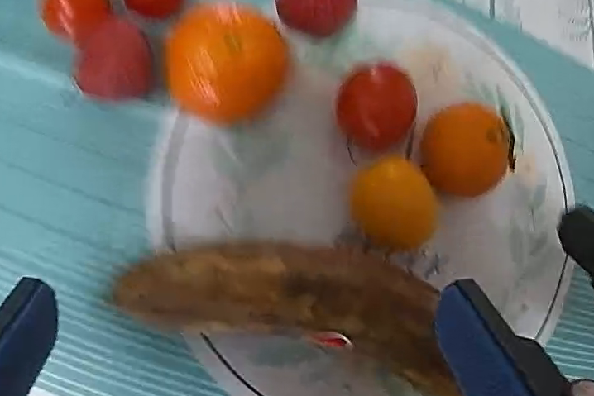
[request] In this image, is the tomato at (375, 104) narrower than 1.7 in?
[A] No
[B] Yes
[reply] B
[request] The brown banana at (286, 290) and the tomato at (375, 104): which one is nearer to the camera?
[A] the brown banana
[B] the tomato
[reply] A
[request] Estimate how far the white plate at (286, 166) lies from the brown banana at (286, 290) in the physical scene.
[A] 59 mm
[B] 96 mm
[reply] A
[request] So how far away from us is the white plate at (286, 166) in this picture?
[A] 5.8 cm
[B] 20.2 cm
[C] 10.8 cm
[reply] B
